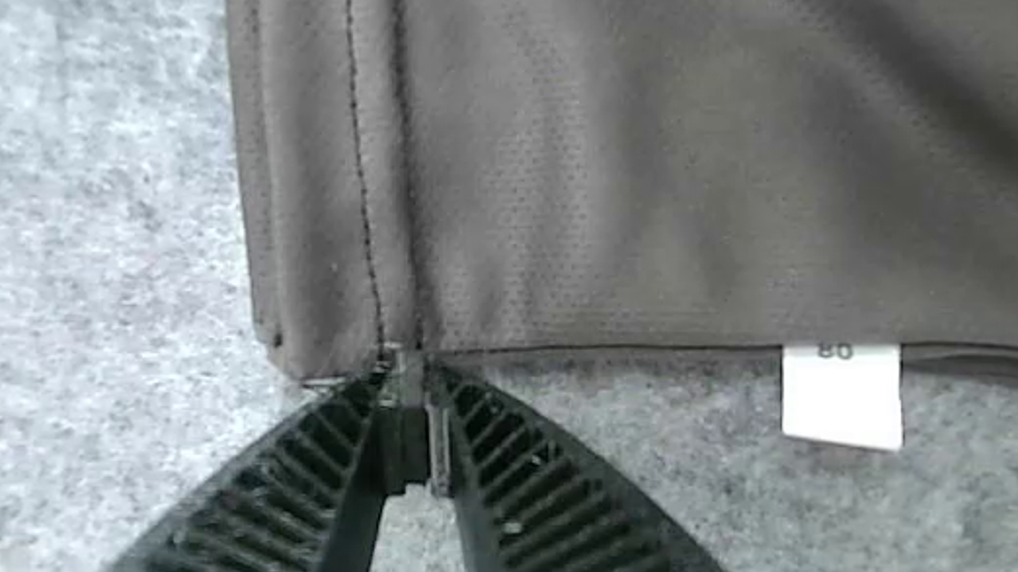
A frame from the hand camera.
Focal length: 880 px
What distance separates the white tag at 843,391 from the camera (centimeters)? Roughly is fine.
13 cm.
